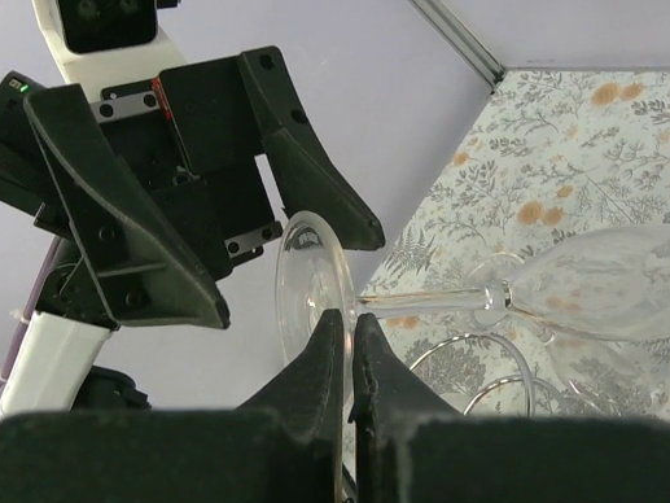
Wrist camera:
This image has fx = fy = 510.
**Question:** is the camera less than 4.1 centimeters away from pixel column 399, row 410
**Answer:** no

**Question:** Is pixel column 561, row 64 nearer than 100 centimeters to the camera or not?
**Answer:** yes

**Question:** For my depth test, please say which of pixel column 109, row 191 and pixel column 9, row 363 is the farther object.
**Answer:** pixel column 9, row 363

